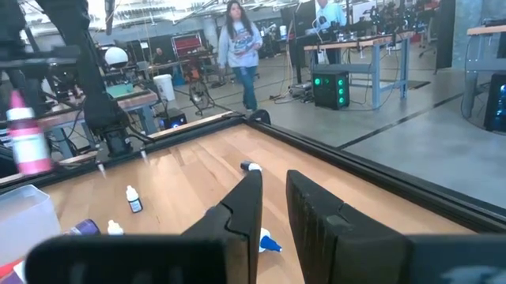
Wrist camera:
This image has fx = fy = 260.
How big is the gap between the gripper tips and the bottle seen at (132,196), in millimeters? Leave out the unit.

408

